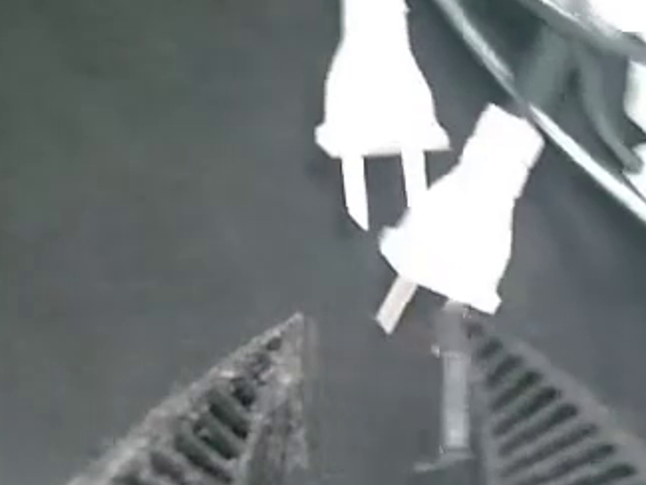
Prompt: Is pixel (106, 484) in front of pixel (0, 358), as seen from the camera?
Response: Yep

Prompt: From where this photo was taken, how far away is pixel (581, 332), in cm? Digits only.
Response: 21.3

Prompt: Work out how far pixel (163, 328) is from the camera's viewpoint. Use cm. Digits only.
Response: 19.3

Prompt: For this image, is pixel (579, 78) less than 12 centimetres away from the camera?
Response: Nope

